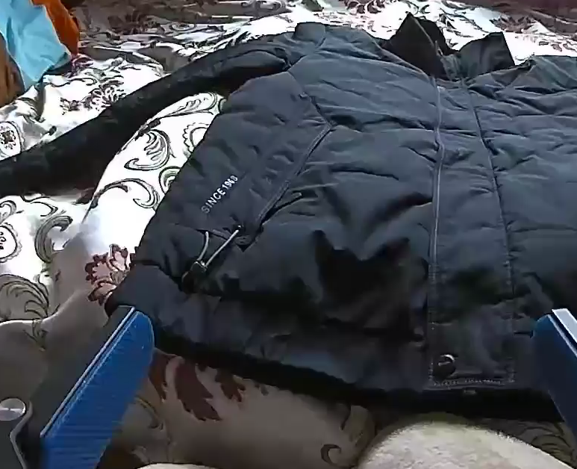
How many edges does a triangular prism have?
A triangular prism has nine edges.

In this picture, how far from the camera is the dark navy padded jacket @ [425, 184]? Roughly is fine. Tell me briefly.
Approximately 41 cm.

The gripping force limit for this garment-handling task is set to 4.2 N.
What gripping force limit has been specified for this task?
The specified gripping force limit is 4.2 N.

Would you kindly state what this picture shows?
The picture shows a dark quilted jacket laid out on patterned fabric, viewed from between two blue gripper jaws.

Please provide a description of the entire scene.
A dark padded jacket lies spread out on pale fabric with a floral and scroll pattern, with one sleeve extended to the left. Two blue gripper jaws are visible at the lower left and right edges of the view. Light blue and orange material appears in the upper left corner.

